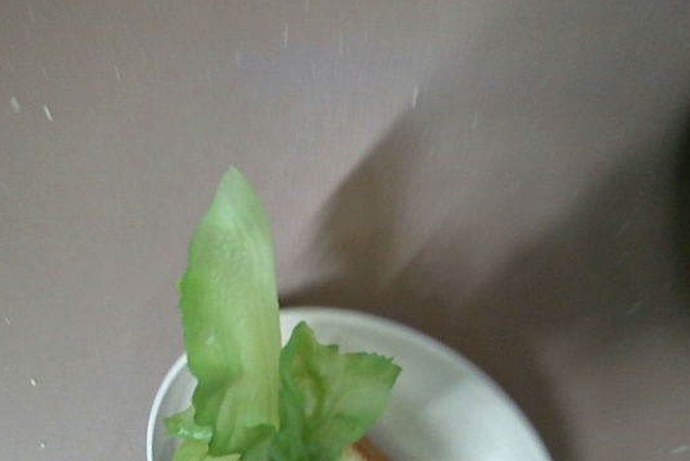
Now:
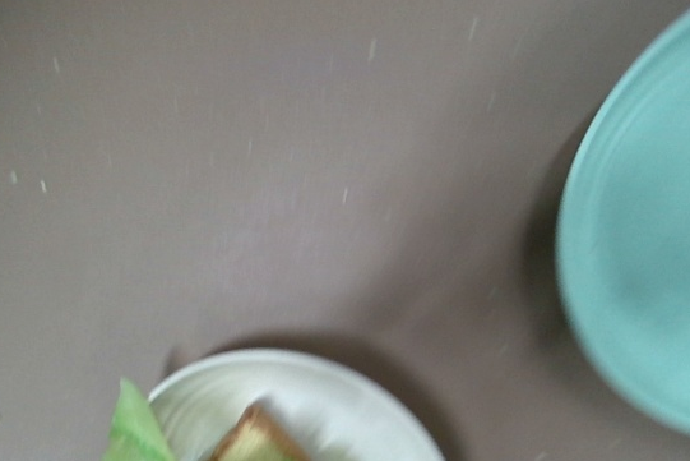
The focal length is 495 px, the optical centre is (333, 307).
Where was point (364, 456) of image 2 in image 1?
[439, 438]
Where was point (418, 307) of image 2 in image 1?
[516, 249]
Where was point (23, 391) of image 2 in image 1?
[56, 352]
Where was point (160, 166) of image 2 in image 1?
[179, 77]
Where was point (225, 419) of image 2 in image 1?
hidden
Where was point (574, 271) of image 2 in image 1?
out of view
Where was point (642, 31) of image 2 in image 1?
out of view
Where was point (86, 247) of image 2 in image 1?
[104, 186]
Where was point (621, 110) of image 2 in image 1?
out of view
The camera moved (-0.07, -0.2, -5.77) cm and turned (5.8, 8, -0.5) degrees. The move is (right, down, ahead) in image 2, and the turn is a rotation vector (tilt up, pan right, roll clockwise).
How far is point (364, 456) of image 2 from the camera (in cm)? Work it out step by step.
Same point in image 1: (439, 438)
Lens distortion: small
Without the rotation = (439, 438) rotated by (-5.8, -8, 0.5) degrees = (369, 491)
Shift in y = 491 - 456 = 35 px
Pixels from centre = 491 - 307 = 184 px
Depth = (focal length * move down - pixels from centre * move ahead) / shift = (495 * (-0.2) - 184 * (-5.77)) / 35 = (-99 - (-1061.68)) / 35 = 962.68 / 35 = 27.5 cm
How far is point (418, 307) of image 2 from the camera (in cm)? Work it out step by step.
Same point in image 1: (516, 249)
Lens distortion: small
Without the rotation = (516, 249) rotated by (-5.8, -8, 0.5) degrees = (440, 302)
Shift in x = 440 - 418 = 22 px
Pixels from centre = 440 - 333 = 107 px
Depth = (focal length * move right - pixels from centre * move ahead) / shift = (495 * (-0.07) - 107 * (-5.77)) / 22 = (-34.65 - (-617.39)) / 22 = 582.74 / 22 = 26.5 cm
